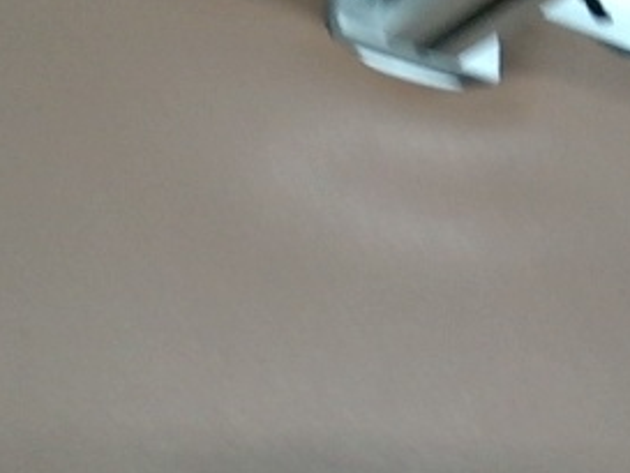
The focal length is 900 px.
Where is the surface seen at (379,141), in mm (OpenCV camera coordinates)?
(27, -38, 370)

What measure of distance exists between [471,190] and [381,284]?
6.5 centimetres

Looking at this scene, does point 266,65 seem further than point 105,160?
Yes

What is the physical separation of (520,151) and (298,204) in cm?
11.8

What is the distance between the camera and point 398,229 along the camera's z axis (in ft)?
1.199

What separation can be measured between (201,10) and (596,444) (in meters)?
0.249

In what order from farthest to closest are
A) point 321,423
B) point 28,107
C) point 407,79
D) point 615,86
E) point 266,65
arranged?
1. point 615,86
2. point 407,79
3. point 266,65
4. point 321,423
5. point 28,107

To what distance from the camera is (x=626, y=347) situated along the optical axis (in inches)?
16.12

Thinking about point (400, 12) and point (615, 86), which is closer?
point (400, 12)

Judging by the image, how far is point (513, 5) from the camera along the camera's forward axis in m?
0.333

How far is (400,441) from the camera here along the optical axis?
13.56 inches

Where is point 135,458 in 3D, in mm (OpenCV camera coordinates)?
(-60, 74, 298)

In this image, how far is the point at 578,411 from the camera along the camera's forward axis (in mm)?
388

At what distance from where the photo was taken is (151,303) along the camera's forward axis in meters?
0.312

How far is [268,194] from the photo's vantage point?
34.2 centimetres

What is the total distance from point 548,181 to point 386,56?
0.097m

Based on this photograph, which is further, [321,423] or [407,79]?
[407,79]

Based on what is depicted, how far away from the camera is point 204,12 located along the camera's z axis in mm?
347

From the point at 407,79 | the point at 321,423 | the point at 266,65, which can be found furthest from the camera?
the point at 407,79

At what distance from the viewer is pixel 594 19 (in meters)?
0.449

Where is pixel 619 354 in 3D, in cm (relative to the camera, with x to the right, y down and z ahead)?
(14.2, 5.5, 40.7)

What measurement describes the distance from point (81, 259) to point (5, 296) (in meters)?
0.027

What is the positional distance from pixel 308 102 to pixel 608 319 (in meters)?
0.173
